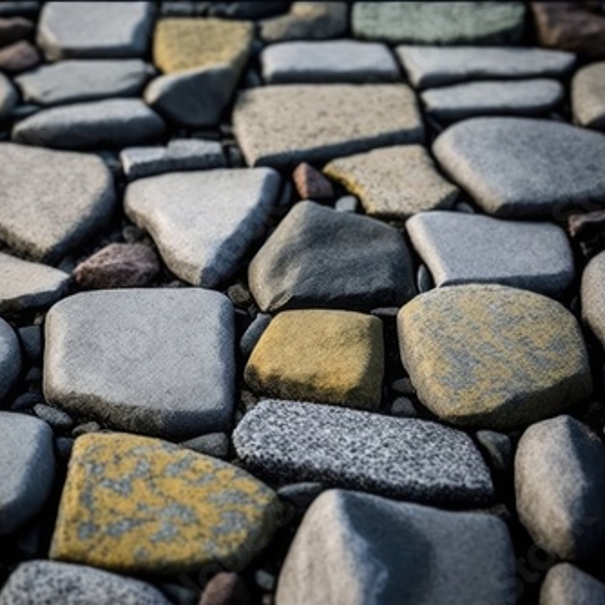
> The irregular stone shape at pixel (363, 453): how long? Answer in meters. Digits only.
0.160
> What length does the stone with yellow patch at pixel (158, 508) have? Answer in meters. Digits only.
0.126
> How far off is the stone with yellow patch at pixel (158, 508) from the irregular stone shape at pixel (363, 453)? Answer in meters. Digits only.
0.131
